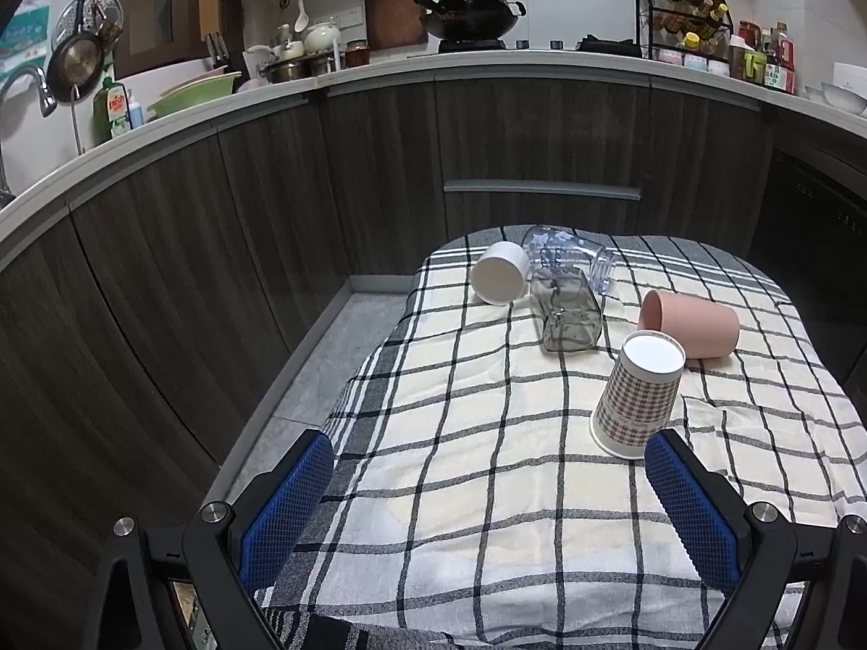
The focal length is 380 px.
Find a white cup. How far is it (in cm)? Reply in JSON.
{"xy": [498, 278], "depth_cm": 45.8}
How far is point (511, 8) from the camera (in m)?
0.905
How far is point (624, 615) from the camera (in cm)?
20.4
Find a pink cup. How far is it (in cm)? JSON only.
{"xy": [707, 328], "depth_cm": 35.4}
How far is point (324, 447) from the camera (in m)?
0.097
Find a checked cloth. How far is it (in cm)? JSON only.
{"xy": [474, 515], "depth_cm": 26.3}
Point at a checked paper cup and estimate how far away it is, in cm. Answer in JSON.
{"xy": [635, 406], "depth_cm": 26.9}
